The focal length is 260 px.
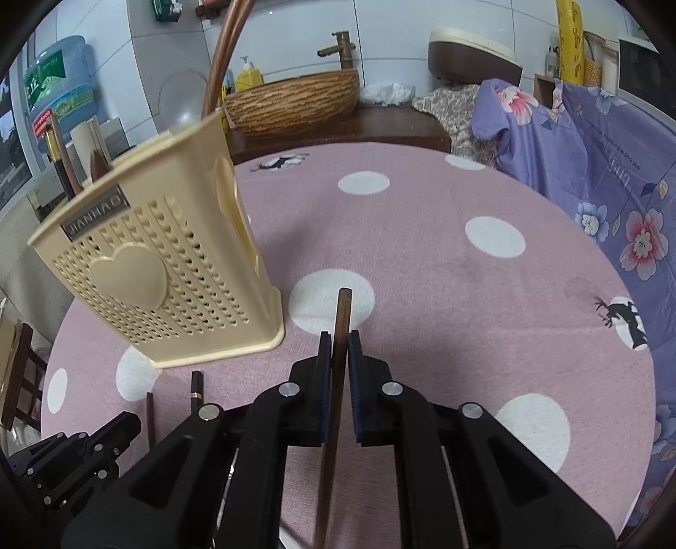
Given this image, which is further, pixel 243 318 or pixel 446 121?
pixel 446 121

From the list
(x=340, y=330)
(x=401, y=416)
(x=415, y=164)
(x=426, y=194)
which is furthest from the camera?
(x=415, y=164)

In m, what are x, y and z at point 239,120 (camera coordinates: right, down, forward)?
(-0.253, -0.391, 0.546)

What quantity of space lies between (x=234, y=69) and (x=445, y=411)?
1.153m

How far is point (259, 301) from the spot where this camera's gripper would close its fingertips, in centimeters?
6.1

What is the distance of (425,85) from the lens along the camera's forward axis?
2.393ft

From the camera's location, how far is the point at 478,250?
0.227 metres

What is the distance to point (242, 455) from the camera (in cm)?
4.9

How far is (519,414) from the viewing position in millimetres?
120

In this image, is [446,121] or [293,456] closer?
[293,456]

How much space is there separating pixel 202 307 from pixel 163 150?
0.097 meters

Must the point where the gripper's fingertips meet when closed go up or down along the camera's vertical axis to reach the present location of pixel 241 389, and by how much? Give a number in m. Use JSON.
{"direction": "down", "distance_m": 0.047}

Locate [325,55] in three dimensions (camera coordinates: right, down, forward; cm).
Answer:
(-4.2, -67.2, 59.5)

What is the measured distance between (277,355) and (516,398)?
0.174 metres

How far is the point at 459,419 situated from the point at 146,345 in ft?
0.696

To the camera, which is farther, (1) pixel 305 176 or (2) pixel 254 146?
(2) pixel 254 146

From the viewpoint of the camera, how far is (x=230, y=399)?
0.158 meters

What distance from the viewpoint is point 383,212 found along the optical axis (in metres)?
0.288

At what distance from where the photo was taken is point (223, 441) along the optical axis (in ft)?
0.196

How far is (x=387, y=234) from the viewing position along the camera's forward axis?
0.852 ft

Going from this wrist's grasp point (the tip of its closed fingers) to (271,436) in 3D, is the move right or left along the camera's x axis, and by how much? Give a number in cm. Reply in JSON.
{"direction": "left", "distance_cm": 1.9}

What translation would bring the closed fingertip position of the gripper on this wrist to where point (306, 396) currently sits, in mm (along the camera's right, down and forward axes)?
(-12, 5, -50)

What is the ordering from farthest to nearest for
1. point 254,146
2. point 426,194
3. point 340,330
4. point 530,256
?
point 254,146
point 426,194
point 530,256
point 340,330

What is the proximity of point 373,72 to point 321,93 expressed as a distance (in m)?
0.415

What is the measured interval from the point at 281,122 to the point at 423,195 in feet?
1.395

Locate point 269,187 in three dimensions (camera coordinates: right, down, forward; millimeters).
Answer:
(-107, -132, 376)

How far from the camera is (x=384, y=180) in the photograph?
343mm
